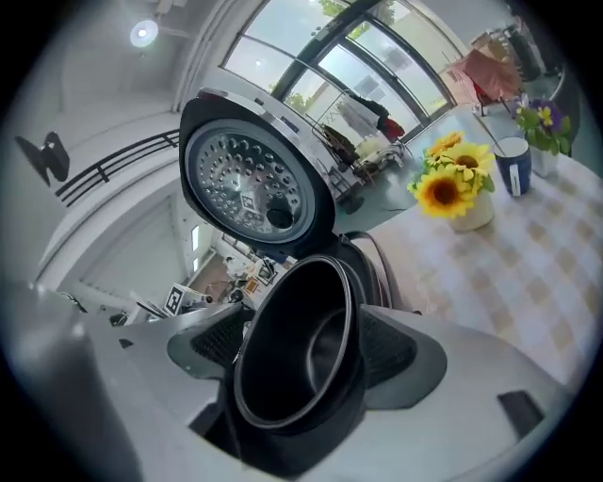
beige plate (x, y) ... not found
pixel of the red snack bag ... not in this picture
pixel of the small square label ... <248, 200>
